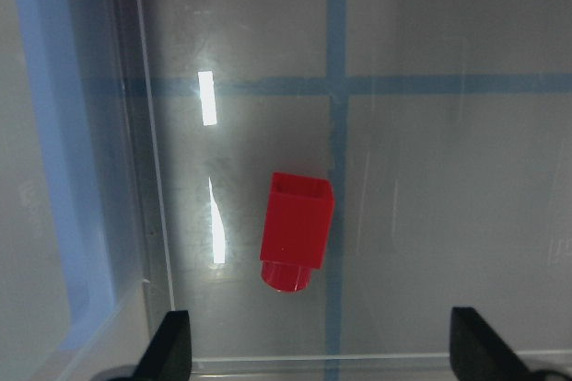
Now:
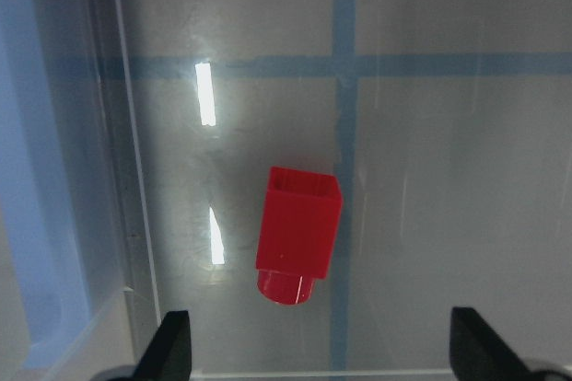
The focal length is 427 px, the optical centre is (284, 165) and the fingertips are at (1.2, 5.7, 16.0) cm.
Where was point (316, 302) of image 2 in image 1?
[313, 292]
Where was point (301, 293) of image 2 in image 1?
[300, 281]
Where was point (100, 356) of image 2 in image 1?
[121, 340]
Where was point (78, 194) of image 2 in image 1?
[107, 196]
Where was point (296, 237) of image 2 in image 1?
[295, 232]
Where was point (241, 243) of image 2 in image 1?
[247, 239]
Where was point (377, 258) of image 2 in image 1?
[368, 254]
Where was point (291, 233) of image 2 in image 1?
[291, 229]
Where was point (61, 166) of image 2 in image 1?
[94, 172]
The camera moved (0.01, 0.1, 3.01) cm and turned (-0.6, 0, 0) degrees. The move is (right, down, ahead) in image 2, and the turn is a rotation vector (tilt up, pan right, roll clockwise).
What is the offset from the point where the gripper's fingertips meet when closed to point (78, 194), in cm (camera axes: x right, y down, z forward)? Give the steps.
In image 1: (107, 196)
Lens distortion: small
Corrected for the turn = (107, 196) rotated by (0.6, 0, 0) degrees = (107, 192)
Disparity in x = 107 - 78 = 29 px
Pixels from centre = 107 - 284 = -177 px
Depth = (focal length × move right - pixels from centre × move ahead) / disparity = (427 × 0.01 - (-177) × 3.01) / 29 = (4.27 - (-532.77)) / 29 = 537.04 / 29 = 18.5 cm
Right of the camera = (x - centre x) × depth / focal length = (78 - 284) × 18.5 / 427 = -8.9 cm
Down from the camera = (y - centre y) × depth / focal length = (194 - 165) × 18.5 / 427 = 1.3 cm
From the fingertips = (right, down, depth) - fingertips = (-8.9, 1.3, 18.5) - (1.2, 5.7, 16.0) = (-10.1, -4.4, 2.5) cm
Between the fingers? no
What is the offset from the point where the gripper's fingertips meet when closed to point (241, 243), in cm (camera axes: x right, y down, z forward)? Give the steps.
In image 1: (247, 239)
Lens distortion: small
Corrected for the turn = (247, 239) rotated by (0.6, 0, 0) degrees = (247, 234)
Disparity in y = 234 - 243 = -9 px, too small to triangulate
Estimated depth ≈ 21.7 cm
Right of the camera = (x - centre x) × depth / focal length = (241 - 284) × 21.7 / 427 = -2.2 cm
Down from the camera = (y - centre y) × depth / focal length = (243 - 165) × 21.7 / 427 = 4.0 cm
From the fingertips = (right, down, depth) - fingertips = (-2.2, 4.0, 21.7) - (1.2, 5.7, 16.0) = (-3.4, -1.7, 5.7) cm
Between the fingers? no
